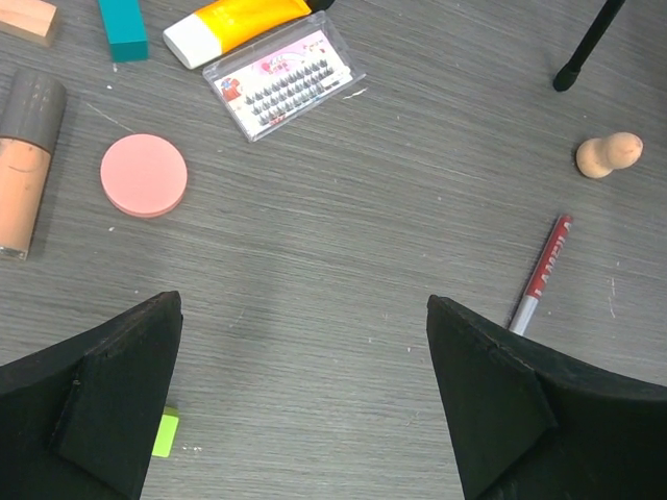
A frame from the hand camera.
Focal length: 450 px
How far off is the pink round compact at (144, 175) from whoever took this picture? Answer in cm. 29.1 centimetres
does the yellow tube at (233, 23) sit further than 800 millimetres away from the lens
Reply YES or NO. NO
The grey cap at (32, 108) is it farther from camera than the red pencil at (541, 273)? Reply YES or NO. NO
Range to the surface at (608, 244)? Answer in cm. 45.5 centimetres
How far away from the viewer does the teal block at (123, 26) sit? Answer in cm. 29.3 centimetres
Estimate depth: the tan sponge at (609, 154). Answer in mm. 422 millimetres
